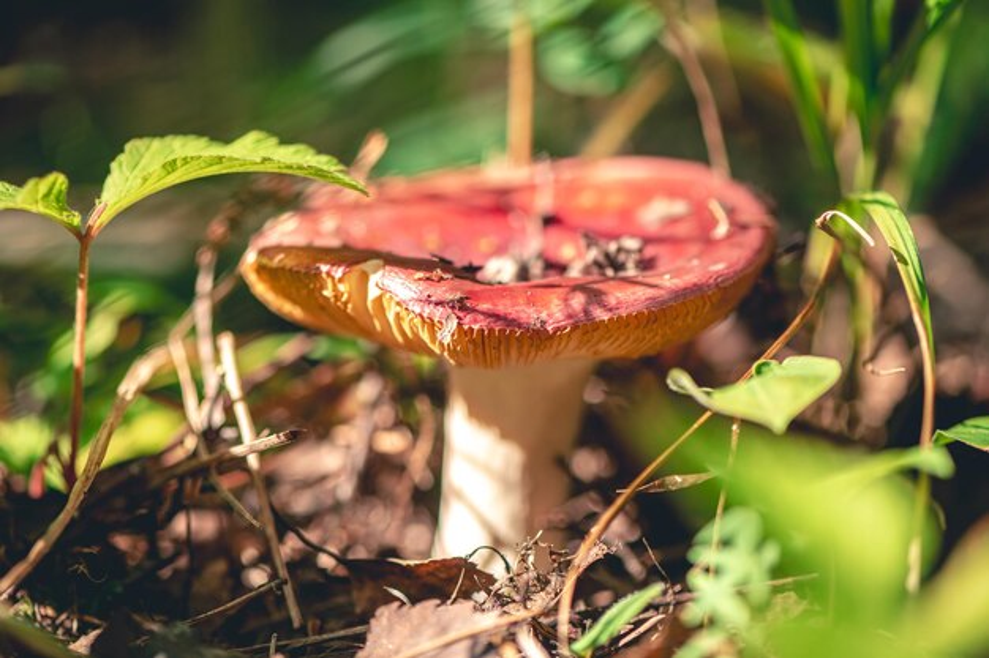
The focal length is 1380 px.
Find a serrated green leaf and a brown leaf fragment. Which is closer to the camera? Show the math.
Serrated green leaf: at (203, 163), depth ~ 20.1 cm
Brown leaf fragment: at (414, 581), depth ~ 22.1 cm
Depths: 20.1 < 22.1
Closer to the camera: serrated green leaf
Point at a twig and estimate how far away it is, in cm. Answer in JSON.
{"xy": [664, 456], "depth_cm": 19.9}
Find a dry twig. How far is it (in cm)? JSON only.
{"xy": [255, 467], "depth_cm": 23.2}
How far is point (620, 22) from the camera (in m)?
0.32
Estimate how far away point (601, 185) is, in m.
0.27
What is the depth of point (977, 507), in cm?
25.6
